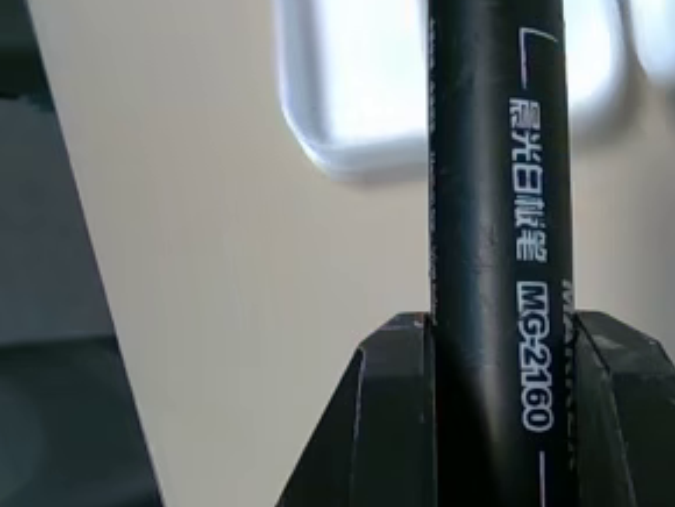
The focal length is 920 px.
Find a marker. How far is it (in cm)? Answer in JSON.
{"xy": [501, 180], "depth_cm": 11.2}
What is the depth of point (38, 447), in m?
0.402
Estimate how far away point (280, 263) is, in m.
0.246
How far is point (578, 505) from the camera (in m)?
0.107
